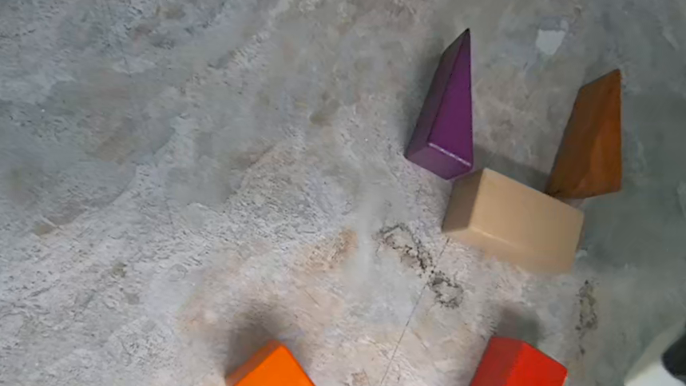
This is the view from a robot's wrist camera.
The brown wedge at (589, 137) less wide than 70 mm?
Yes
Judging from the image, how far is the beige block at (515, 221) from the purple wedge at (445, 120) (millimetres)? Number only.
56
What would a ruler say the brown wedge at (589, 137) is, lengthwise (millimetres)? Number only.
66
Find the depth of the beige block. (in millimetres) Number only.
255
